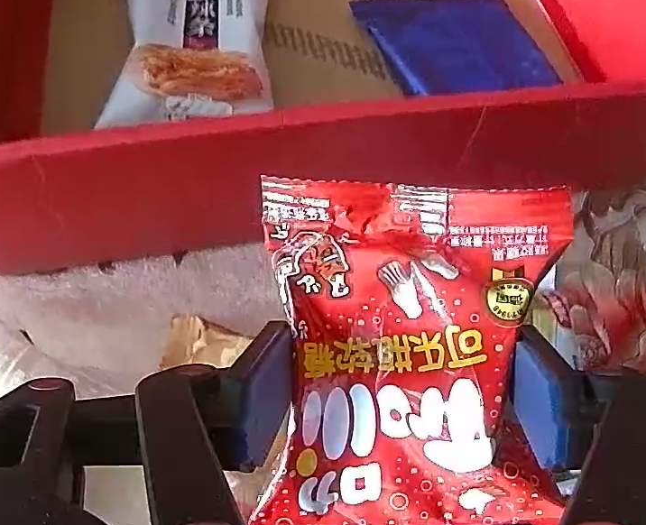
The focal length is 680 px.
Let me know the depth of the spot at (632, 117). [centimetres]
21.9

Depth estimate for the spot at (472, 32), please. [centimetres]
28.4

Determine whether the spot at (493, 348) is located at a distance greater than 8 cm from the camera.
yes

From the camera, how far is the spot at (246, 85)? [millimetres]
244

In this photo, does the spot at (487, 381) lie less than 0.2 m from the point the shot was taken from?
yes

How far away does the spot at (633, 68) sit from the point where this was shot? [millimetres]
271

